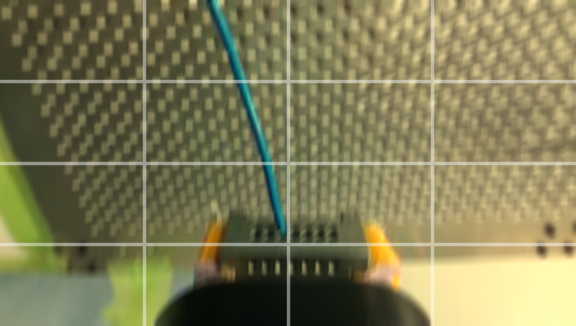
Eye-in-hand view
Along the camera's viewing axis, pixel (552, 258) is 45.0 cm out.
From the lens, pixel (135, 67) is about 32.1 cm away.
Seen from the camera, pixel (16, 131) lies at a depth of 35.2 cm.
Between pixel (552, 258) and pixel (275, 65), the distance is 37.1 cm.
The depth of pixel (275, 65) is 31.9 cm.
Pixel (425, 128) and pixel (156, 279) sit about 32.3 cm from each other.
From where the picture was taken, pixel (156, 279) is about 45.4 cm away.
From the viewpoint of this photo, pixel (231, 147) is 36.3 cm away.
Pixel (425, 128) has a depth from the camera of 35.1 cm.
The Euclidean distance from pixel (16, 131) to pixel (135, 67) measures 12.7 cm.
